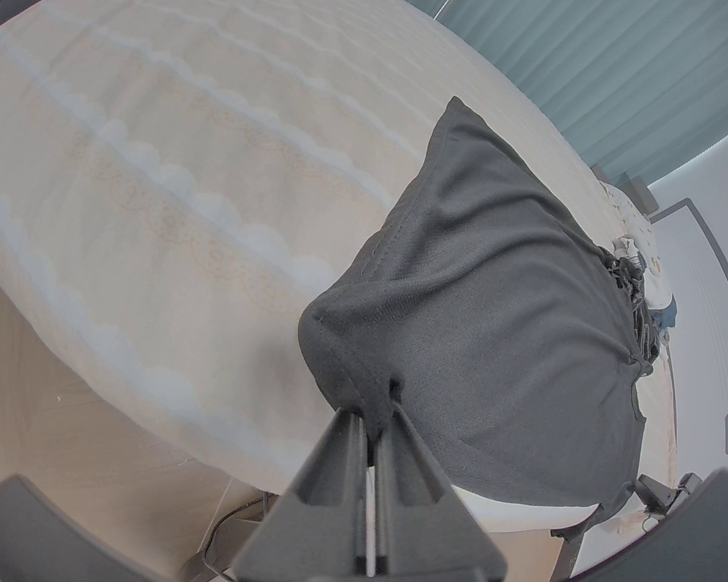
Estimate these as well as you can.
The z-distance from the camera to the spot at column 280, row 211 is 12.4 cm.
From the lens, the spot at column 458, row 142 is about 23.5 cm away.
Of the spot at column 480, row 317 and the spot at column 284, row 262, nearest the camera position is the spot at column 284, row 262.
